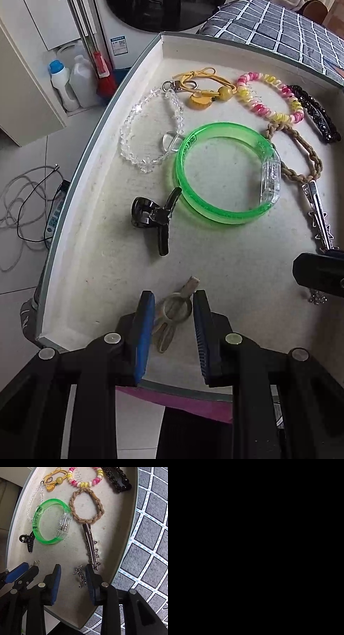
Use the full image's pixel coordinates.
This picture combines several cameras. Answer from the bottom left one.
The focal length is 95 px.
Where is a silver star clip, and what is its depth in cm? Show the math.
Pixel: (90, 546)
Endpoints: (86, 523), (96, 570)
Apparent size = sqrt((96 - 86)^2 + (570 - 523)^2) = 48 px
Actual size: about 6.6 cm
Distance = focal length * actual size / apparent size = 95 * 6.6 / 48 = 13.1 cm
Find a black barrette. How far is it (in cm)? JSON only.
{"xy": [115, 475], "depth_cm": 10.7}
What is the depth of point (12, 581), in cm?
14.0
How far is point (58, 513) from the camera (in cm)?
15.6
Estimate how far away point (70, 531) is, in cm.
14.5
